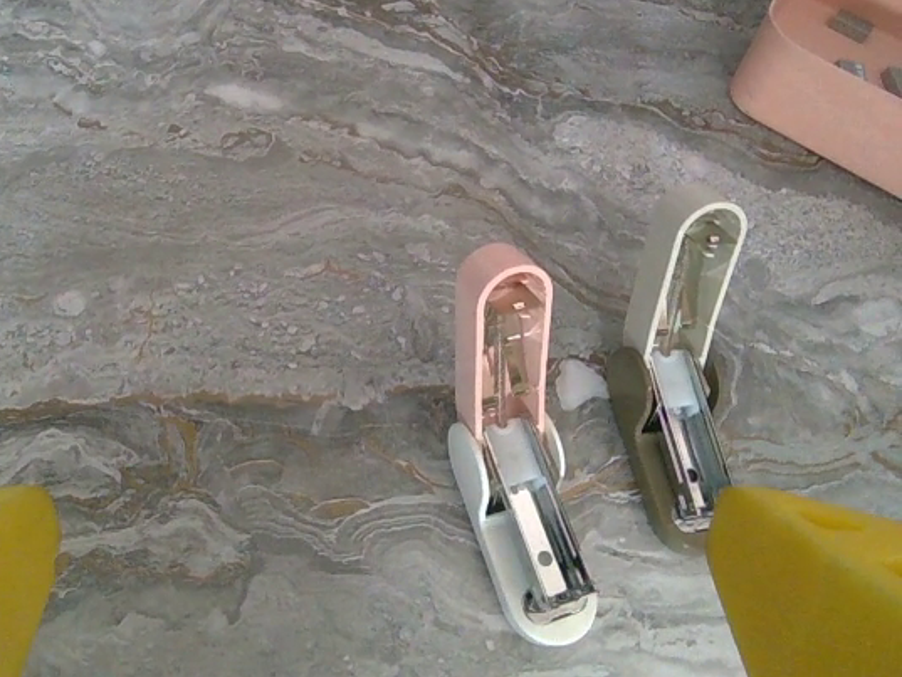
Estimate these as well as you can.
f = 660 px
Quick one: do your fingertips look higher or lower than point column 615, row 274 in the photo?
Lower
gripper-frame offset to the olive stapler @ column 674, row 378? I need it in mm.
95 mm right, then 49 mm down, then 109 mm forward
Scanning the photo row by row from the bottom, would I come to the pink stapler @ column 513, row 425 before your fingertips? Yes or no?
No
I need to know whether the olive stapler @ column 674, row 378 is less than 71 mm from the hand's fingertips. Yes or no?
No
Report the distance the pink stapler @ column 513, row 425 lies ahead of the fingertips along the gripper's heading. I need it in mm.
Roughly 91 mm
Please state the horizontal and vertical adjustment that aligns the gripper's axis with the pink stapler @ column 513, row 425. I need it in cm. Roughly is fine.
4 cm right, then 5 cm down
